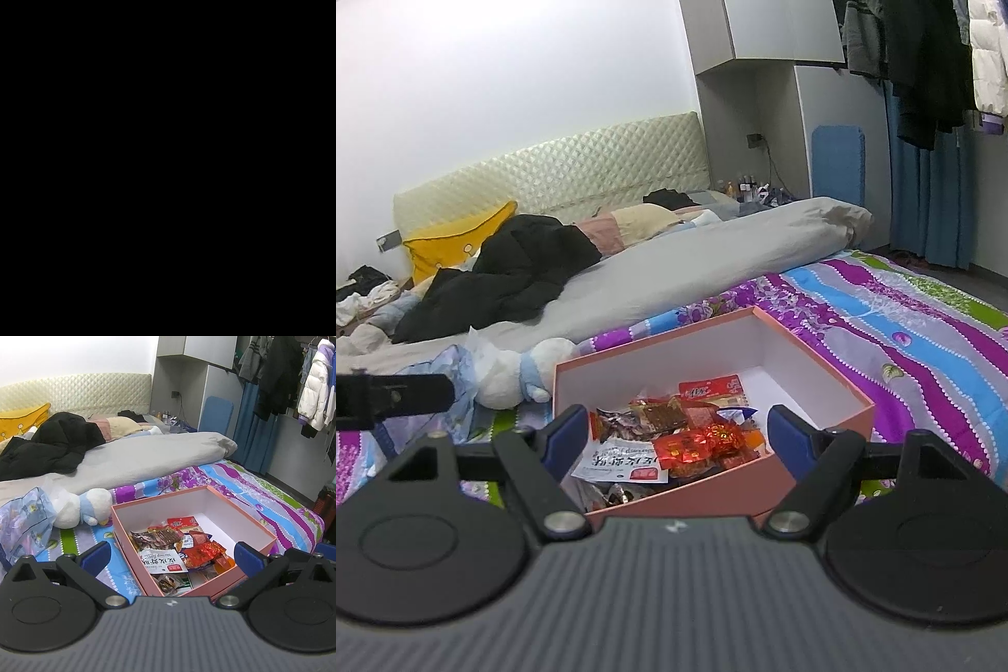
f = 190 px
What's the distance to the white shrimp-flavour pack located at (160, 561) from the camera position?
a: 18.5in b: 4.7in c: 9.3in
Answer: a
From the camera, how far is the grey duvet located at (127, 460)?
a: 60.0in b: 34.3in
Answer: b
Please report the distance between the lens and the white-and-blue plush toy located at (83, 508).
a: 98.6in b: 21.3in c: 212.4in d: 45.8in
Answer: b
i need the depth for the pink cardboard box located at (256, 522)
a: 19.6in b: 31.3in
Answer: a
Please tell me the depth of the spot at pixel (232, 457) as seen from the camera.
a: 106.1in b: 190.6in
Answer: a
